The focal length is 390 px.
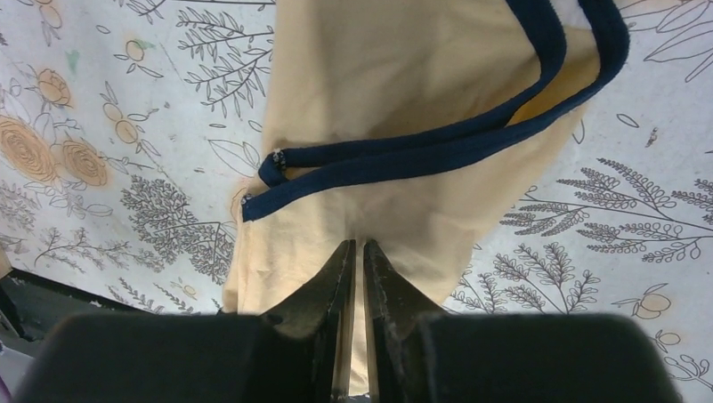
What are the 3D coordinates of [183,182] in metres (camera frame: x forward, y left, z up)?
(0.185, 0.083, 0.009)

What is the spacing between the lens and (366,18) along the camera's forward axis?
0.110 m

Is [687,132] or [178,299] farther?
[178,299]

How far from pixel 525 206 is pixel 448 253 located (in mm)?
33

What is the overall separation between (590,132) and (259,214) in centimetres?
11.1

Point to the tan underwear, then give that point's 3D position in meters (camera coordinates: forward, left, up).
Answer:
(408, 82), at (0.116, -0.016, 0.036)

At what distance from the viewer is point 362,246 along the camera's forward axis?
151 mm

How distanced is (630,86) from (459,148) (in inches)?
2.04

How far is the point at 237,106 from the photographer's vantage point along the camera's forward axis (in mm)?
153

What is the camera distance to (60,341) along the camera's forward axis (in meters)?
0.033

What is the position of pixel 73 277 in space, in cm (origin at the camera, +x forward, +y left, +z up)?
(26.8, 19.8, -5.3)

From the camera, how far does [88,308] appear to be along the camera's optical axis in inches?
11.20

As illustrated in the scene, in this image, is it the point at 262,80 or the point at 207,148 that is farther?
the point at 207,148

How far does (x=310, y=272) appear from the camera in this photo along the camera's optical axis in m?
0.156

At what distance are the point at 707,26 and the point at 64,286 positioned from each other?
372 millimetres

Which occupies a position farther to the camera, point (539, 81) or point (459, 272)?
point (459, 272)

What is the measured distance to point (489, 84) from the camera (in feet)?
0.369

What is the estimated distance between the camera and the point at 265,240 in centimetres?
14.8
